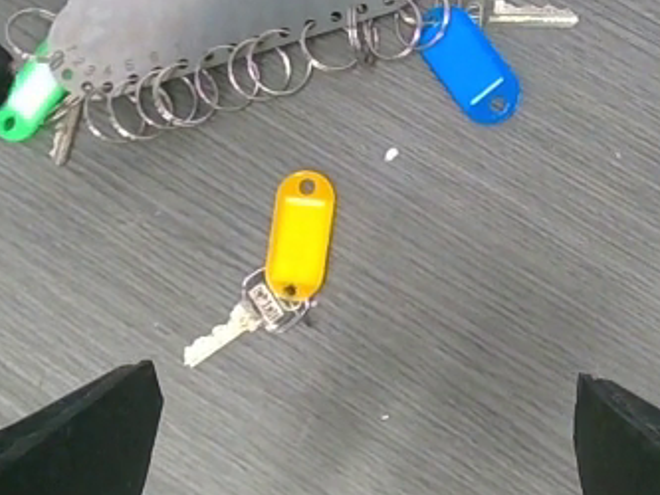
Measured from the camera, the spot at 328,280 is 11.4 in away.
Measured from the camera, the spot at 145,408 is 5.7 in away.
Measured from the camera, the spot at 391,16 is 11.6 in away.
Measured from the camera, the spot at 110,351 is 11.8 in away.
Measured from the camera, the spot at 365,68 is 11.6 in away.
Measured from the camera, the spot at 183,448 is 11.5 in away.
